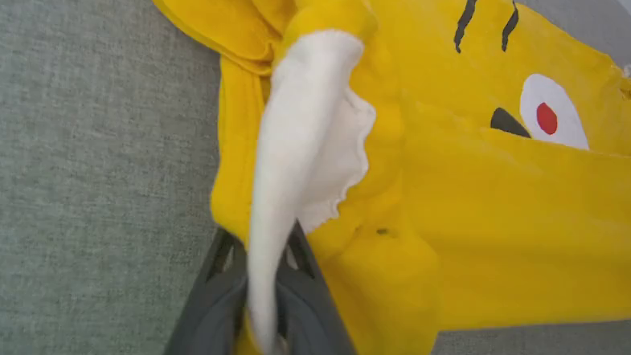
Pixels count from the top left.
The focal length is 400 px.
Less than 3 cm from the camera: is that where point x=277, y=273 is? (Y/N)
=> N
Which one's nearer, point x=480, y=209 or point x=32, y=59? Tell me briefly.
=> Point x=32, y=59 is in front.
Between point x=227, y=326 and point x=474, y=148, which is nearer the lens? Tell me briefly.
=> Looks like point x=227, y=326.
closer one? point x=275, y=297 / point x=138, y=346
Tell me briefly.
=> Point x=275, y=297 is in front.
